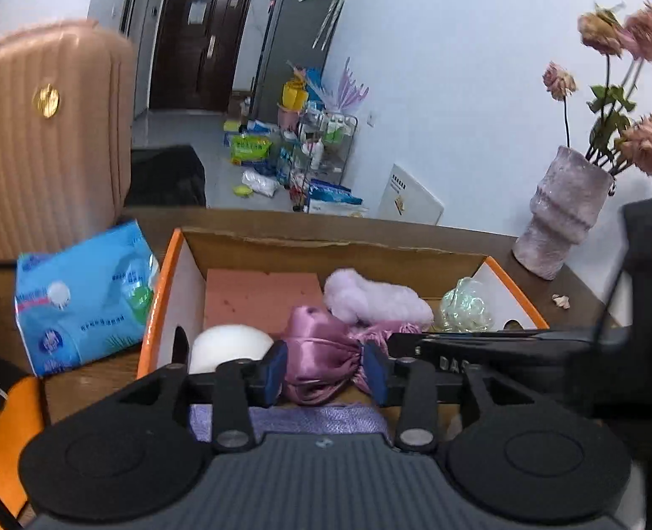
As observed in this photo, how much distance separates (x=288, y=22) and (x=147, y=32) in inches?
85.30

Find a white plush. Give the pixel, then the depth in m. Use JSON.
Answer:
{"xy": [231, 343], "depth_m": 0.178}

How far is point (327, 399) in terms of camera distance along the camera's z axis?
0.692 feet

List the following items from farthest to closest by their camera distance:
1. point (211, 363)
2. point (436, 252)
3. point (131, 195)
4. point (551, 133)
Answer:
point (131, 195) > point (551, 133) > point (436, 252) > point (211, 363)

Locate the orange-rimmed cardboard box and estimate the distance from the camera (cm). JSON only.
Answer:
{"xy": [180, 291], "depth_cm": 20.8}

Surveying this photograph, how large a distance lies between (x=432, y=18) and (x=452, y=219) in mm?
968

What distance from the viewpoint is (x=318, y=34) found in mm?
2189

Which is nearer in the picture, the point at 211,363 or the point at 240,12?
the point at 211,363

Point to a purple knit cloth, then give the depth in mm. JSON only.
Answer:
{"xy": [319, 419], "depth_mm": 193}

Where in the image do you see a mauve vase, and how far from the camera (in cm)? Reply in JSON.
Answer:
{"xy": [563, 213], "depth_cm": 42.5}

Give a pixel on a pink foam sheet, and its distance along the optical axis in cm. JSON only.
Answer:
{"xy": [261, 297], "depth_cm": 25.4}

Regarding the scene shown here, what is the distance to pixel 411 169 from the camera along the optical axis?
130.1cm

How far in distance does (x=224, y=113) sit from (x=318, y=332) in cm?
446.7

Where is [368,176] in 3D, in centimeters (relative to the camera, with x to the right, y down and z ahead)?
(23.2, -48.8, 167.6)

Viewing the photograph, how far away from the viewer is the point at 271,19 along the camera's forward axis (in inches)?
80.20

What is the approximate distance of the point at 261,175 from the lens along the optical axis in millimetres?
2396

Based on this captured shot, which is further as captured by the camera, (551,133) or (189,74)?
(189,74)

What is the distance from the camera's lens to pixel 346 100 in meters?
1.94

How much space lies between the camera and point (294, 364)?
191 millimetres

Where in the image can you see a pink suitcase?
[54, 137]

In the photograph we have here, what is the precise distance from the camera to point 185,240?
0.24 m

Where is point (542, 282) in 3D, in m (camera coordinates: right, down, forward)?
(0.407, 0.031, 0.489)

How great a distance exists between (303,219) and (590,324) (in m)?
0.55
